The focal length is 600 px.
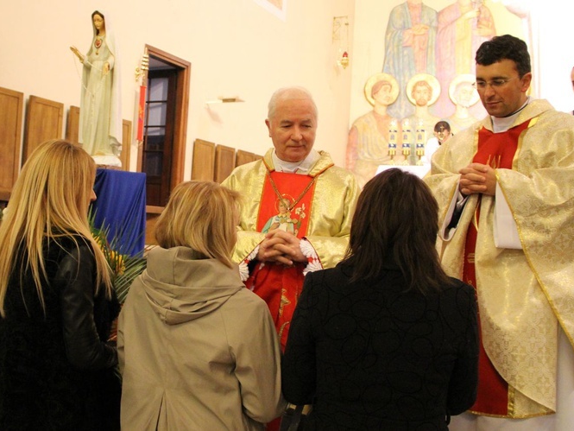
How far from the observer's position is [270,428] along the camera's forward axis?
7.90ft

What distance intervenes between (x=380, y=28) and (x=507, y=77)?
12347 mm

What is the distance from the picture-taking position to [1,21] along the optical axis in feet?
20.3

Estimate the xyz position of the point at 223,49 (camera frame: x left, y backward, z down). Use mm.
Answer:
(1030, -9852, -2707)

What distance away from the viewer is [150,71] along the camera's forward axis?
31.6 ft

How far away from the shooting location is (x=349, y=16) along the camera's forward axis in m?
14.2

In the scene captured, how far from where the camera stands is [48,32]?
22.0 feet

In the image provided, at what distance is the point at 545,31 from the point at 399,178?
11049 millimetres

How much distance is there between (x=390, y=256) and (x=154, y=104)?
8.77 meters

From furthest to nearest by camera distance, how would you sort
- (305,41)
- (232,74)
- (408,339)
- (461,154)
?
1. (305,41)
2. (232,74)
3. (461,154)
4. (408,339)

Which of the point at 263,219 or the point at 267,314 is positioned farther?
the point at 263,219

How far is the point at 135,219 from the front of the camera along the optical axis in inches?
212

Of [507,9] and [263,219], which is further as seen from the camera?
[507,9]

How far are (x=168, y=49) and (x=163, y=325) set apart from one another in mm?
7492

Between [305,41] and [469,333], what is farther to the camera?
[305,41]

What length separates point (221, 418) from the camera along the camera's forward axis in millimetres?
1704

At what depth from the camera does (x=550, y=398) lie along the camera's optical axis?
87.5 inches

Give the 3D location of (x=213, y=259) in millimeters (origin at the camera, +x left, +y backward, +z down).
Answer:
(216, -1778, 130)

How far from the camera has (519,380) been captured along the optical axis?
224 centimetres

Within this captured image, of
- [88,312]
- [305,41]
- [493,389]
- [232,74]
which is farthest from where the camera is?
[305,41]

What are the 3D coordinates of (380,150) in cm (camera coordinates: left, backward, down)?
(-213, -1383, -148)

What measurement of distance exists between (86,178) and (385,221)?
3.33 ft

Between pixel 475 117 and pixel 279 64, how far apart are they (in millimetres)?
4475
